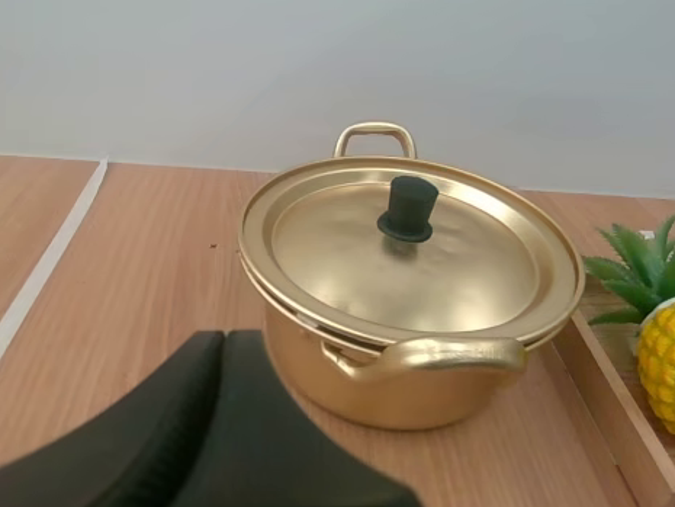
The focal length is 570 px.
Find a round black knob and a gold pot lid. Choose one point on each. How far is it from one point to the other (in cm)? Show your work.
Round black knob: pixel (405, 221), depth ≈ 27.5 cm
Gold pot lid: pixel (492, 269), depth ≈ 26.9 cm
Difference across the image ≈ 4.7 cm
Depth difference = 27.5 - 26.9 = 0.6 cm
Distance = √(difference across the image² + depth difference²) = √(4.7² + 0.6²) = 4.7 cm
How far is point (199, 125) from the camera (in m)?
0.472
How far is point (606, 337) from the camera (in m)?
0.331
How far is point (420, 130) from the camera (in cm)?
47.4
